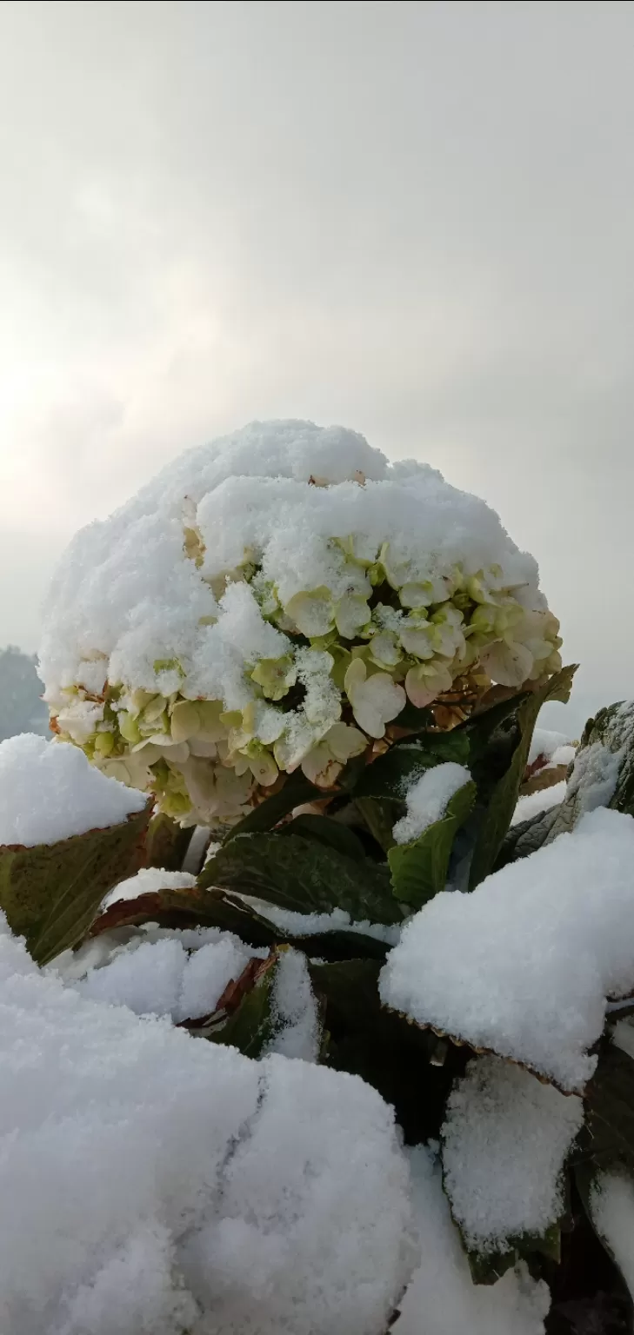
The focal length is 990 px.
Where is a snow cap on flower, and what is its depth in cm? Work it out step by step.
Pixel: (281, 617)
Opposite edges: (44, 677), (524, 553)
Apparent span = √((524 - 44)² + (677 - 553)²) = 496 px
Physical span ≈ 18.7 cm
Distance = focal length × physical span / apparent span = 990 × 18.7 / 496 = 37.3 cm
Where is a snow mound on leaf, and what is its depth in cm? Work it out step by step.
Pixel: (506, 1152)
Opposite edges: (499, 1248), (511, 1066)
Apparent span = √((511 - 499)² + (1248 - 1066)²) = 182 px
Physical span ≈ 5.3 cm
Distance = focal length × physical span / apparent span = 990 × 5.3 / 182 = 28.8 cm
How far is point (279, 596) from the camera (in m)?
0.35
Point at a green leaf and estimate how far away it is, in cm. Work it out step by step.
Pixel: (511, 776)
Opposite edges: (469, 886), (562, 669)
Apparent span = √((562 - 469)² + (886 - 669)²) = 236 px
Physical span ≈ 8.4 cm
Distance = focal length × physical span / apparent span = 990 × 8.4 / 236 = 35.2 cm
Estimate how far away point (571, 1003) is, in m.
0.26
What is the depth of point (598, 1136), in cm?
29.1
